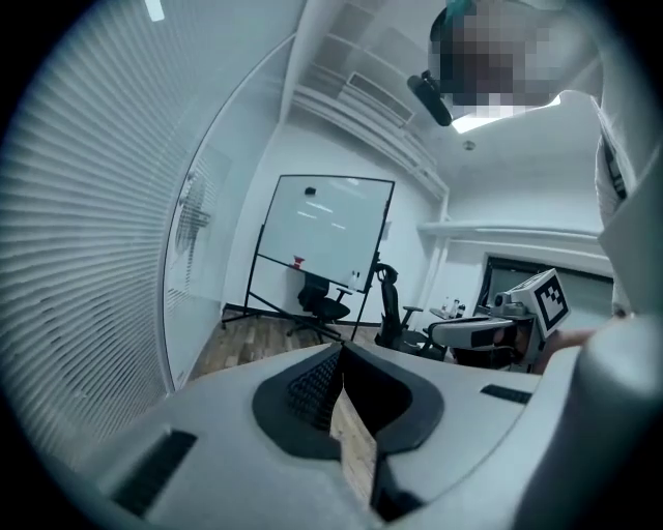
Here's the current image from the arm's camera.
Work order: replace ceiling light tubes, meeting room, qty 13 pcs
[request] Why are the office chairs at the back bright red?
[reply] They aren't, they're black.
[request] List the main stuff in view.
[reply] A whiteboard on a stand, black office chairs, a person, a device with a black and white marker, a ribbed panel and the gripper's dark jaws.
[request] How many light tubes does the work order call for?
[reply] 13 pcs
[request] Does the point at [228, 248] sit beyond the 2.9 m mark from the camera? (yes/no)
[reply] no
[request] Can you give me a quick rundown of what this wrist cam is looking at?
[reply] It's a fisheye view of a bright office-type room with white walls and a wood-look floor, with the gripper's dark jaws in the foreground. There are office chairs and a framed board on a stand toward the back, and a ribbed translucent panel on the left. A person with a blurred face leans in at the upper right, near a device carrying a black and white square marker.
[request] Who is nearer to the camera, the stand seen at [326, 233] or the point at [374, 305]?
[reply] the stand seen at [326, 233]
